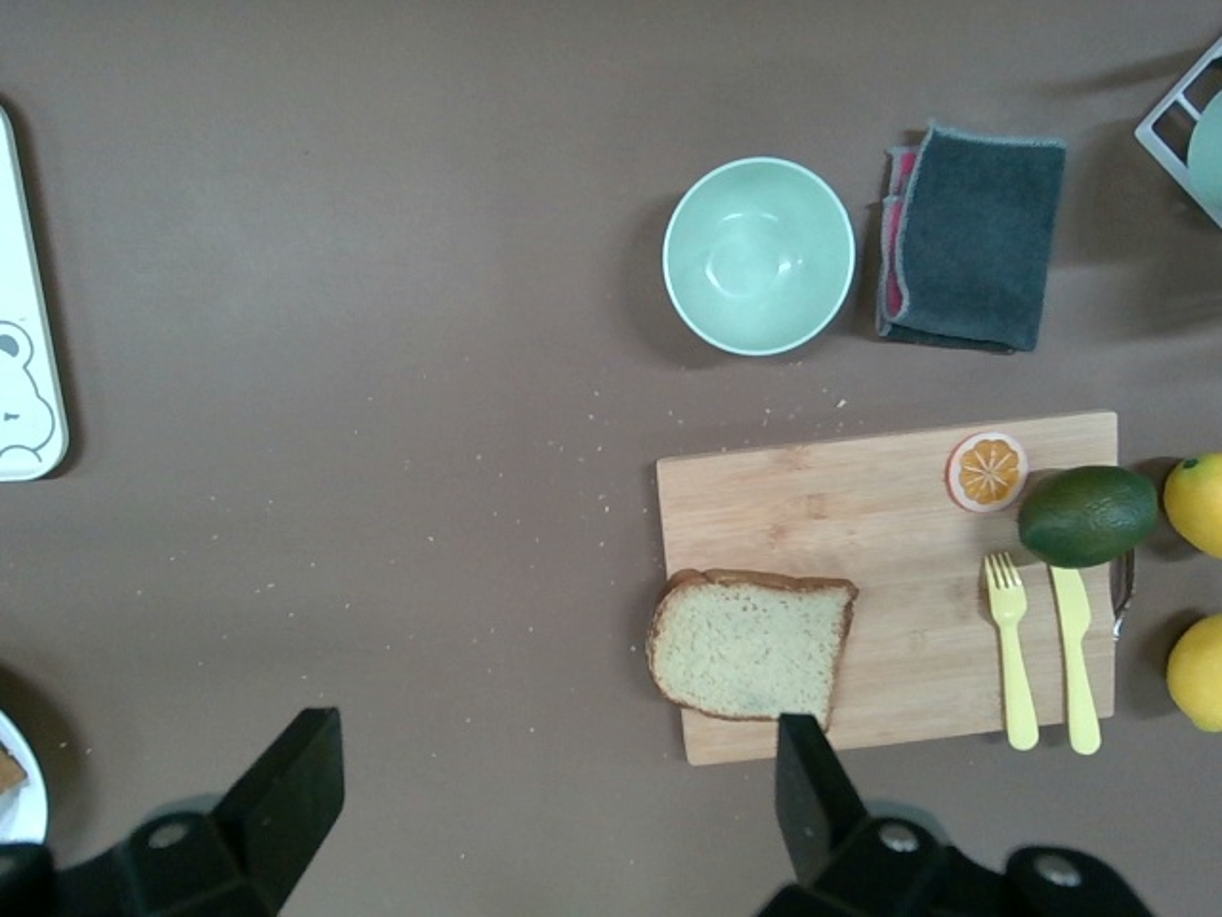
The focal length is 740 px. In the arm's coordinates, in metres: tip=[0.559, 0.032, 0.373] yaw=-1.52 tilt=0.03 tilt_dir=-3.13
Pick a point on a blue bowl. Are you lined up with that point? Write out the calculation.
Blue bowl: pixel (757, 249)
Going straight down, the gripper lands at: (596, 466)
Offset right in the picture ≈ 0.111 m
Offset up in the picture ≈ 0.149 m
Picture right, in the arm's axes = (cos(yaw), sin(yaw)) = (cos(-1.52), sin(-1.52)) = (0.051, -0.999)
Picture up, in the arm's axes = (-sin(yaw), cos(yaw)) = (0.999, 0.051)
Move = offset right × picture right + offset up × picture up = 0.111 × (0.051, -0.999) + 0.149 × (0.999, 0.051) = (0.155, -0.103) m
Target = tip + move = (0.559, 0.032) + (0.155, -0.103) = (0.714, -0.071) m
Length of the move = √(0.155² + (-0.103)²) = 0.186 m
Lined up (within 0.02 m)? 0.186 ≥ 0.02, so no
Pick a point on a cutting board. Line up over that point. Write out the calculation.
Cutting board: pixel (860, 511)
Going straight down, the gripper lands at: (596, 466)
Offset right in the picture ≈ 0.190 m
Offset up in the picture ≈ -0.034 m
Picture right, in the arm's axes = (cos(yaw), sin(yaw)) = (cos(-1.52), sin(-1.52)) = (0.051, -0.999)
Picture up, in the arm's axes = (-sin(yaw), cos(yaw)) = (0.999, 0.051)
Move = offset right × picture right + offset up × picture up = 0.190 × (0.051, -0.999) + (-0.034) × (0.999, 0.051) = (-0.024, -0.192) m
Target = tip + move = (0.559, 0.032) + (-0.024, -0.192) = (0.535, -0.160) m
Length of the move = √((-0.024)² + (-0.192)²) = 0.193 m
Lined up already (within 0.02 m)? 0.193 ≥ 0.02, so no
